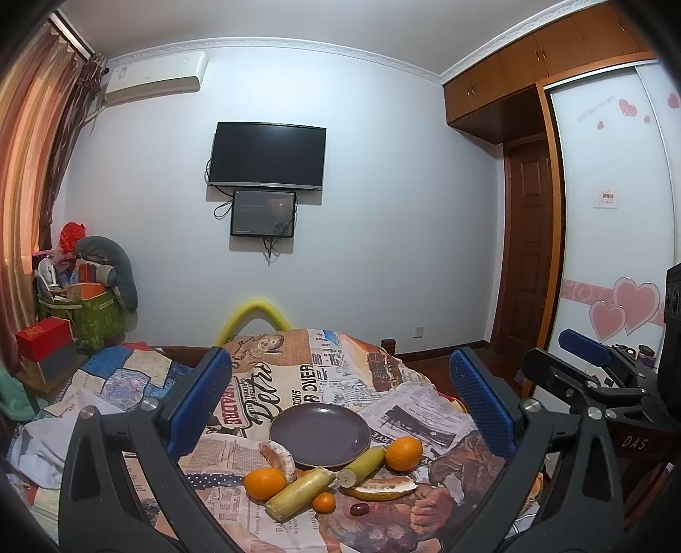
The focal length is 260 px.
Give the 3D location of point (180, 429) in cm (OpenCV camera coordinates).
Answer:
(-5.2, 5.0, 6.2)

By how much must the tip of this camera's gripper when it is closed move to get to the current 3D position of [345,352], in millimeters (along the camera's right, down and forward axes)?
(15, 235, 754)

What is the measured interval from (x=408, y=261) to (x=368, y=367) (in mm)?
1282

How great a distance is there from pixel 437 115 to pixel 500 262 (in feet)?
4.800

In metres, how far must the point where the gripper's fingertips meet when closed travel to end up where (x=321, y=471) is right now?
0.302

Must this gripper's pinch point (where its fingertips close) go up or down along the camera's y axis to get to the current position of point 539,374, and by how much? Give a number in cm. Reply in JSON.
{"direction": "down", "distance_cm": 2.0}

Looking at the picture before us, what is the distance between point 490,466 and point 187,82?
2337 mm

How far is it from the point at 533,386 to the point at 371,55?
2639 mm

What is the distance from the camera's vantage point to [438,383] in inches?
67.60

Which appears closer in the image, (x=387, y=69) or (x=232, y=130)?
(x=232, y=130)

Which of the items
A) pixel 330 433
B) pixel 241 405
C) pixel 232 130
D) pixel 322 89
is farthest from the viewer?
pixel 322 89

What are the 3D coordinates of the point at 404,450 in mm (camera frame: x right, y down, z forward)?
(104, 290, 352)

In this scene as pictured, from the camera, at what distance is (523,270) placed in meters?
1.896

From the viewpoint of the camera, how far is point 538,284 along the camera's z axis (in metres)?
1.722

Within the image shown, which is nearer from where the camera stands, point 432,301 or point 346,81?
point 346,81

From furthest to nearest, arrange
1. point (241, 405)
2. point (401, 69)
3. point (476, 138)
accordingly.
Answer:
1. point (476, 138)
2. point (401, 69)
3. point (241, 405)

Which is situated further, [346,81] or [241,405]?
[346,81]

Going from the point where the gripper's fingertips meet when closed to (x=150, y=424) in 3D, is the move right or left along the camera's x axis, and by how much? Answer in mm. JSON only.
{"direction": "left", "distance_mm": 57}

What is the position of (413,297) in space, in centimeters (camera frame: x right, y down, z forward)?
(56.5, 18.1, 200.6)

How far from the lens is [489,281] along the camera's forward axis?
7.379 ft

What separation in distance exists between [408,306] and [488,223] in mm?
1129

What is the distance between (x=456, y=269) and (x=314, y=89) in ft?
6.021

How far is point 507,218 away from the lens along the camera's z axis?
6.734 ft

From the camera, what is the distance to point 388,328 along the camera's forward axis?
6.488ft

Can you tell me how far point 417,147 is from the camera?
1.842m

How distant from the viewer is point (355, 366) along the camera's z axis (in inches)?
31.68

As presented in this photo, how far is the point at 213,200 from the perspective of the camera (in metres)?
1.496
